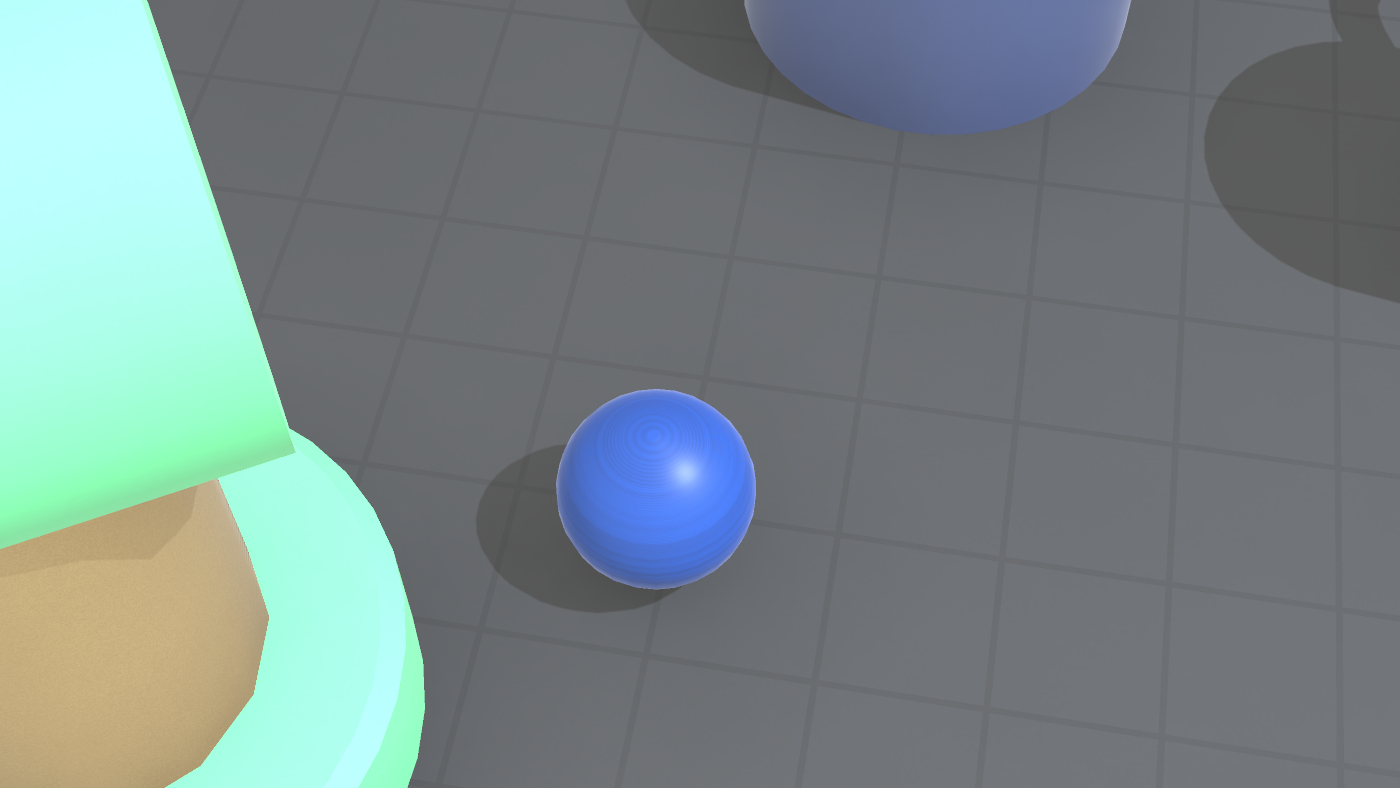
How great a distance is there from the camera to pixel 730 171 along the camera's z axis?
0.453m

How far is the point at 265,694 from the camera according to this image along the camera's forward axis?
1.119ft

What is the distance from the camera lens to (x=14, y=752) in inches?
11.92

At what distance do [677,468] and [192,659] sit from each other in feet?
0.319

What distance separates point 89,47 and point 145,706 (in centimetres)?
13.2

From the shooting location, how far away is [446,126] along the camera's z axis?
462mm

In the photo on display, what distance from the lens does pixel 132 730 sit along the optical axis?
0.312 meters

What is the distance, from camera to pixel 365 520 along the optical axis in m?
0.363

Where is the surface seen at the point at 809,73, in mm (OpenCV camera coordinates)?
(26, -77, 460)

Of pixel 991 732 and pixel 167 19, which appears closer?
pixel 991 732

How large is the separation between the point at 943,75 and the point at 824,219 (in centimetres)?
4.3

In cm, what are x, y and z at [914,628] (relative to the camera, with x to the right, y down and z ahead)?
(4.3, 4.7, 38.6)

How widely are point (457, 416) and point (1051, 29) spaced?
0.161 meters

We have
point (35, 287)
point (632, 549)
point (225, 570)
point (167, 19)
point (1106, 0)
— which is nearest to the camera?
point (35, 287)

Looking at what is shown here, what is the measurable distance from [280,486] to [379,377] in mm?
61

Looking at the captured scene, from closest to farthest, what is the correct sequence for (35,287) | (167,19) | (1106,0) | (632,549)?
(35,287) → (632,549) → (1106,0) → (167,19)

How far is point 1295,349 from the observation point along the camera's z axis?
42.3 cm

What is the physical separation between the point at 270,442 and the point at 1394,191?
0.987 feet

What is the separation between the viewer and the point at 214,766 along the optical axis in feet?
1.094

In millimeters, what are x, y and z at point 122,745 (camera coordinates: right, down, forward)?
(-95, 58, 313)

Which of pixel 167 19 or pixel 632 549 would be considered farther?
pixel 167 19

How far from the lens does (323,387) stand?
1.378ft
